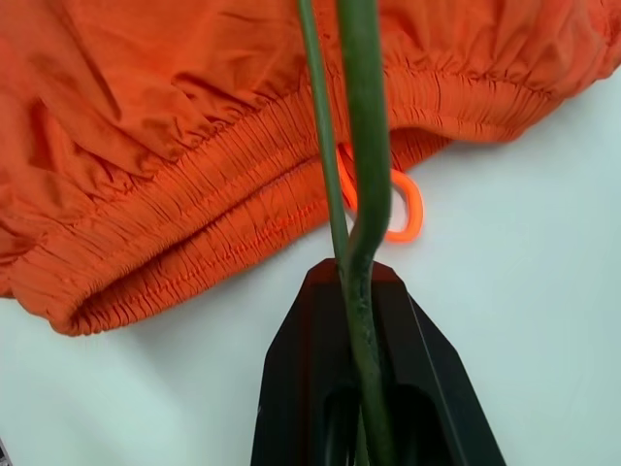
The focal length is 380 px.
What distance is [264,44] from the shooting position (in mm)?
100

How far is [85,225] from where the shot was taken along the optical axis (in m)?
0.11

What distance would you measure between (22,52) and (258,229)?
0.263 feet

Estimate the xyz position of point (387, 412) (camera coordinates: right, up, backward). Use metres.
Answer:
(0.013, -0.028, -0.060)

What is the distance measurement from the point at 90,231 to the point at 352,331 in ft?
0.27

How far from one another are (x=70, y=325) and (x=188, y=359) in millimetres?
39

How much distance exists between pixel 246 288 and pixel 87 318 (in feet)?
0.17

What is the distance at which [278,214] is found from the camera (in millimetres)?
123

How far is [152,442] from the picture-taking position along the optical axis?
13.4 cm

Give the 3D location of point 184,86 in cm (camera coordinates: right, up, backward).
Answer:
(-3.2, 4.0, -10.2)

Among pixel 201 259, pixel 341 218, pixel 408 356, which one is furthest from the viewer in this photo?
pixel 201 259

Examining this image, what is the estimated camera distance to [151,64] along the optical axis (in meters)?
0.10

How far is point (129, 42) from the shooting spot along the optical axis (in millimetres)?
101

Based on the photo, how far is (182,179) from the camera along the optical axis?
0.11 meters

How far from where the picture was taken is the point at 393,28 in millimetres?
108

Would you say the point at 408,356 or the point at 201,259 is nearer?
the point at 408,356

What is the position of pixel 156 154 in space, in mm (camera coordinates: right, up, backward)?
(-42, 22, -107)

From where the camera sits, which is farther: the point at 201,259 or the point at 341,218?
the point at 201,259

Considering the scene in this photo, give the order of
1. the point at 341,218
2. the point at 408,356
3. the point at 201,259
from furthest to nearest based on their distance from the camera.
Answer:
the point at 201,259 → the point at 341,218 → the point at 408,356

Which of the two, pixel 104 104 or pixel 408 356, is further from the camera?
pixel 104 104

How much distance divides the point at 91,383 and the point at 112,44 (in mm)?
110

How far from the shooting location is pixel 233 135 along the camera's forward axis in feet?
0.35
